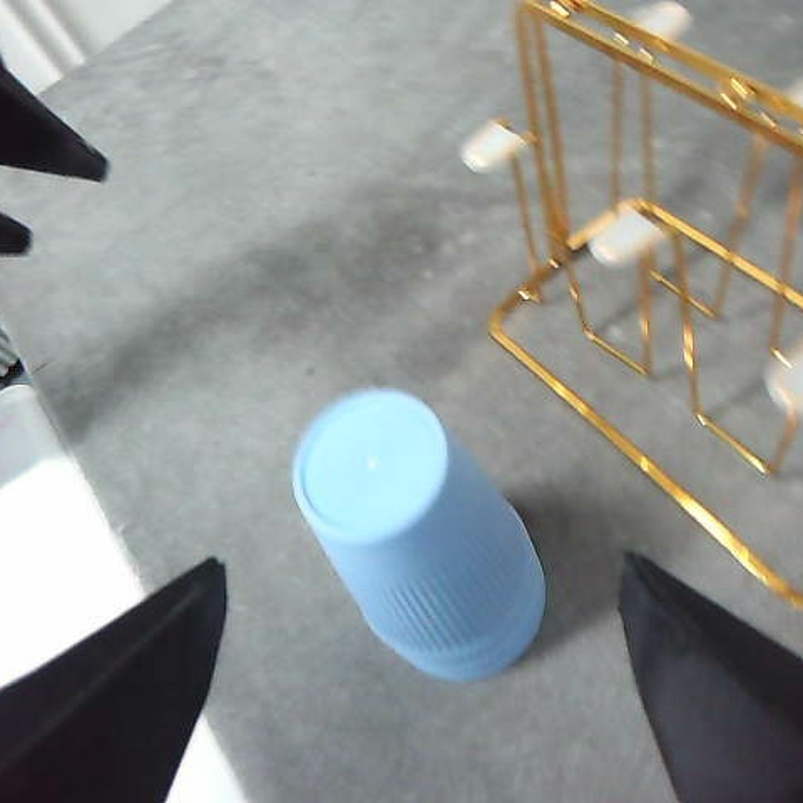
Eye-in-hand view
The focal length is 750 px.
(1) If the end effector travels 20 cm straight along where it's pointed, does it stop short of the holder at (710, 251)?
Solution: yep
(2) What lateral offset separates the holder at (710, 251) from the gripper's fingertips?
Solution: right 16.8 cm
